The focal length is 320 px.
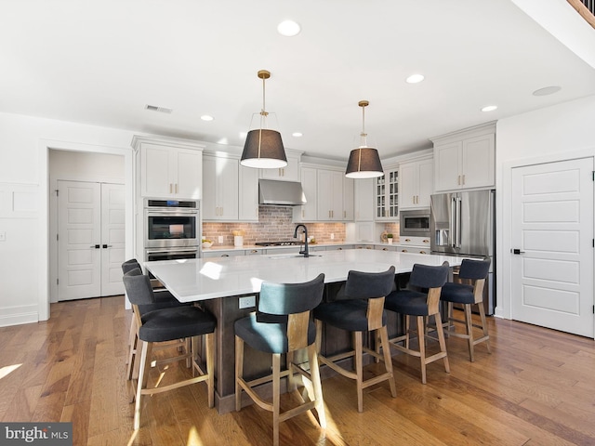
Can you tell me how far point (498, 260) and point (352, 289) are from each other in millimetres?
3078

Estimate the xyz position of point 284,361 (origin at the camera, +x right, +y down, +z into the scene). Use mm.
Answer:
(-93, 1032, 2342)

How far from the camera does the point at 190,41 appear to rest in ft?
7.83

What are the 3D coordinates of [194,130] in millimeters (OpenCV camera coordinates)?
(-1516, -1365, 4656)

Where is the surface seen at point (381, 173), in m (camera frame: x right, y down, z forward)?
(0.89, -0.53, 3.34)

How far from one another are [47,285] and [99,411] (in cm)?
298

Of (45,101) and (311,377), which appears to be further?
(45,101)

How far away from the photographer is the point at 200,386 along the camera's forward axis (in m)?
2.42

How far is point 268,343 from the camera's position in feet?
5.94

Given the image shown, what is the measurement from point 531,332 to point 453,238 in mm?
1483

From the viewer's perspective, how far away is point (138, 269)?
2369 mm

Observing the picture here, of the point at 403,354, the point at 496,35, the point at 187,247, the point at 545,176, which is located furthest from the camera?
the point at 187,247

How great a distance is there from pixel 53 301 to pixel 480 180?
6.81m

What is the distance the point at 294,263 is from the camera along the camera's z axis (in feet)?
9.99

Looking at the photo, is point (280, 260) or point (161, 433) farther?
point (280, 260)

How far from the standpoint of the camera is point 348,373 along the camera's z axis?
2.18m

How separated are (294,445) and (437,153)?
4535mm

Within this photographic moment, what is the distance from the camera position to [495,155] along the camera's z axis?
421cm

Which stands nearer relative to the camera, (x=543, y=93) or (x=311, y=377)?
(x=311, y=377)

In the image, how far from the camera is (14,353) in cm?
306

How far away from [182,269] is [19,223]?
3042 mm

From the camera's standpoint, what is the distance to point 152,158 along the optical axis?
4.48m

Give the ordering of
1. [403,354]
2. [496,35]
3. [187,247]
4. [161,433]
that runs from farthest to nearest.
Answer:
[187,247] > [403,354] > [496,35] > [161,433]
